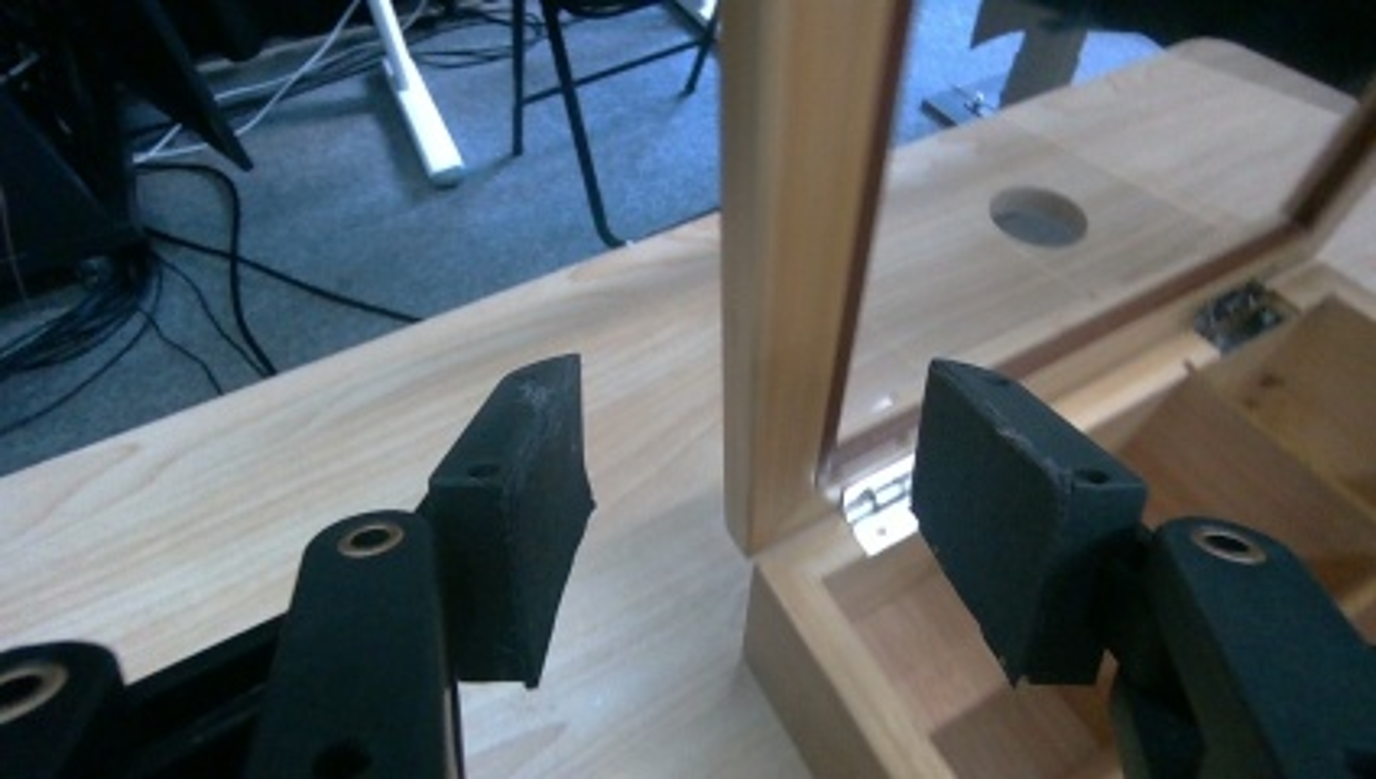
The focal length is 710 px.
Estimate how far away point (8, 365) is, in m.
1.077
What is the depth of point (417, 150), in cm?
145.4
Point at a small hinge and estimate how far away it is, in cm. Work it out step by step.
Position in the image: (881, 520)
Edge pixels: (873, 476), (903, 537)
Size in the image = sqrt((903 - 873)^2 + (537 - 476)^2) = 68 px
Real size: about 1.8 cm
Distance from the camera = focal length * real size / size in the image = 710 * 1.8 / 68 = 18.8 cm
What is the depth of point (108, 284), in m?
1.205
